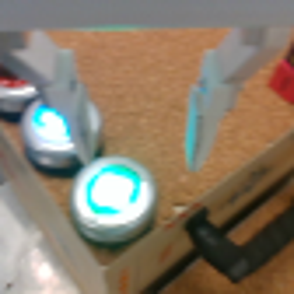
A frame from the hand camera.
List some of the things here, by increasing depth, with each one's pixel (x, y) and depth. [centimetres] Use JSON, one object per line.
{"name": "silver round puck light", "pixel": [113, 197], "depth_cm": 27.2}
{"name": "silver round puck light", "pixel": [47, 134], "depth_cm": 29.5}
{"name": "silver round puck light", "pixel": [15, 92], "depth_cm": 32.4}

